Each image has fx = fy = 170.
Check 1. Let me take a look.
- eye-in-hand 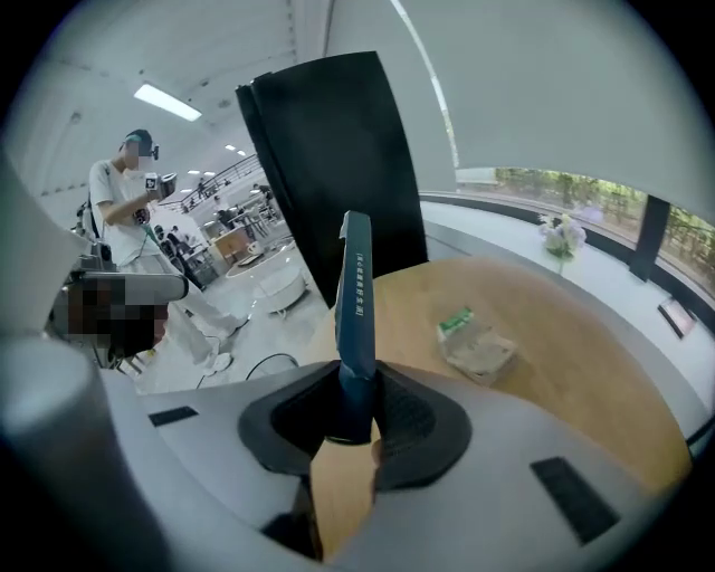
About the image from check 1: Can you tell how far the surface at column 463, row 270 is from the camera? 33.4cm.
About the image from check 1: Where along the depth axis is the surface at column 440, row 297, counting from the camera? The camera is 29.3cm from the surface at column 440, row 297.
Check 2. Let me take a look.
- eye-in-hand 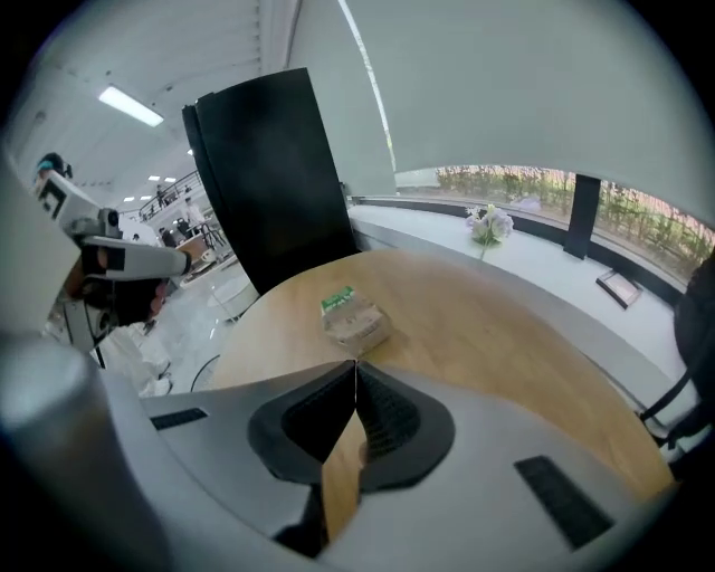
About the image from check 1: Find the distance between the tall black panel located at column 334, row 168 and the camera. That's 38.3cm.
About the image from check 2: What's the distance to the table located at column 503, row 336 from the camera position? Close to 16.3cm.
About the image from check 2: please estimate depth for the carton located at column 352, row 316 22.7cm or so.
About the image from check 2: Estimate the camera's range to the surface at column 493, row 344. Depth: 16.1cm.
